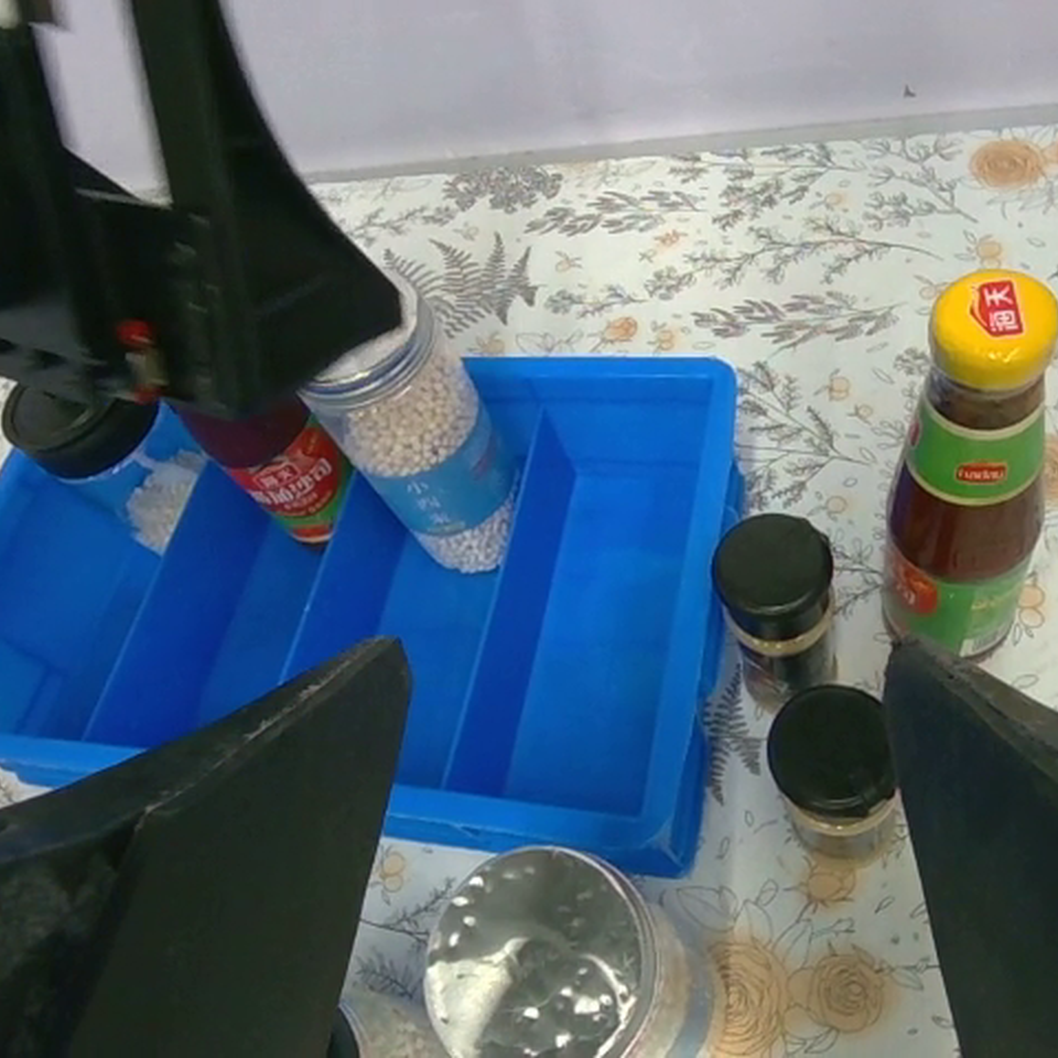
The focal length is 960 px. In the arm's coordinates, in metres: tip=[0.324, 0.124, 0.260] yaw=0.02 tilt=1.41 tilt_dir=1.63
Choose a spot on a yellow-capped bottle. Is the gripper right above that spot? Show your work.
Yellow-capped bottle: pixel (964, 490)
Where the gripper would land: (789, 918)
Offset right in the image ≈ 0.072 m
Offset up in the image ≈ 0.101 m
Image right, in the arm's axes = (cos(yaw), sin(yaw)) = (cos(0.02), sin(0.02)) = (1.000, 0.020)
Image up, in the arm's axes = (-sin(yaw), cos(yaw)) = (-0.020, 1.000)
Move = offset right · image right + offset up · image up = 0.072 · (1.000, 0.020) + 0.101 · (-0.020, 1.000) = (0.070, 0.102) m
Goal = tip + move = (0.324, 0.124) + (0.070, 0.102) = (0.394, 0.226) m
Distance to move = √(0.070² + 0.102²) = 0.124 m
Lined up (within 0.02 m)? 0.124 ≥ 0.02, so no
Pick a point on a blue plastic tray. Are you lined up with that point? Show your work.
Blue plastic tray: pixel (89, 644)
Where the gripper would land: (789, 918)
Offset right in the image ≈ -0.348 m
Offset up in the image ≈ 0.141 m
Image right, in the arm's axes = (cos(yaw), sin(yaw)) = (cos(0.02), sin(0.02)) = (1.000, 0.020)
Image up, in the arm's axes = (-sin(yaw), cos(yaw)) = (-0.020, 1.000)
Move = offset right · image right + offset up · image up = -0.348 · (1.000, 0.020) + 0.141 · (-0.020, 1.000) = (-0.351, 0.134) m
Goal = tip + move = (0.324, 0.124) + (-0.351, 0.134) = (-0.027, 0.258) m
Distance to move = √((-0.351)² + 0.134²) = 0.376 m
Lined up (within 0.02 m)? 0.376 ≥ 0.02, so no
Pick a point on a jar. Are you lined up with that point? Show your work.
Jar: pixel (393, 397)
Where the gripper would land: (789, 918)
Offset right in the image ≈ -0.118 m
Offset up in the image ≈ 0.159 m
Image right, in the arm's axes = (cos(yaw), sin(yaw)) = (cos(0.02), sin(0.02)) = (1.000, 0.020)
Image up, in the arm's axes = (-sin(yaw), cos(yaw)) = (-0.020, 1.000)
Move = offset right · image right + offset up · image up = -0.118 · (1.000, 0.020) + 0.159 · (-0.020, 1.000) = (-0.121, 0.157) m
Goal = tip + move = (0.324, 0.124) + (-0.121, 0.157) = (0.203, 0.281) m
Distance to move = √((-0.121)² + 0.157²) = 0.198 m
Lined up (within 0.02 m)? 0.198 ≥ 0.02, so no
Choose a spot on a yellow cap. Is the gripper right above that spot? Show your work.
Yellow cap: pixel (997, 307)
Where the gripper would land: (789, 918)
Offset right in the image ≈ 0.080 m
Offset up in the image ≈ 0.119 m
Image right, in the arm's axes = (cos(yaw), sin(yaw)) = (cos(0.02), sin(0.02)) = (1.000, 0.020)
Image up, in the arm's axes = (-sin(yaw), cos(yaw)) = (-0.020, 1.000)
Move = offset right · image right + offset up · image up = 0.080 · (1.000, 0.020) + 0.119 · (-0.020, 1.000) = (0.078, 0.121) m
Goal = tip + move = (0.324, 0.124) + (0.078, 0.121) = (0.402, 0.245) m
Distance to move = √(0.078² + 0.121²) = 0.144 m
Lined up (within 0.02 m)? 0.144 ≥ 0.02, so no
